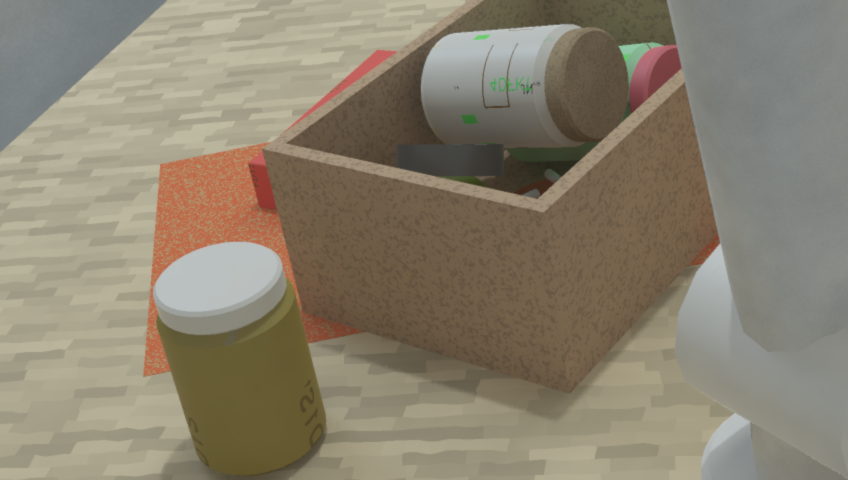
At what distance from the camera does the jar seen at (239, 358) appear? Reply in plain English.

The jar seen at (239, 358) appears at a camera distance of 78.7 centimetres.

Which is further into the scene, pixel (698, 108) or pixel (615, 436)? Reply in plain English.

Between pixel (698, 108) and pixel (615, 436), the more distant from the lens is pixel (615, 436).

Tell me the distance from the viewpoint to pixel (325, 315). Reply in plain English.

The camera sees pixel (325, 315) at a depth of 95.1 centimetres.

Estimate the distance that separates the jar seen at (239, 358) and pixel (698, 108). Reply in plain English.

The jar seen at (239, 358) and pixel (698, 108) are 30.3 centimetres apart.

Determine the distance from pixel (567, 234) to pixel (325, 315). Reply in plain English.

distance from pixel (567, 234) to pixel (325, 315) is roughly 20.3 centimetres

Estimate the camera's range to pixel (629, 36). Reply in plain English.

The distance from the camera to pixel (629, 36) is 106.5 centimetres.

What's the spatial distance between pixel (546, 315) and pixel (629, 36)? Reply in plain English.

Straight-line distance, pixel (546, 315) to pixel (629, 36): 31.1 centimetres.

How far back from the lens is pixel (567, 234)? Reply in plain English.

The camera is separated from pixel (567, 234) by 81.1 centimetres.

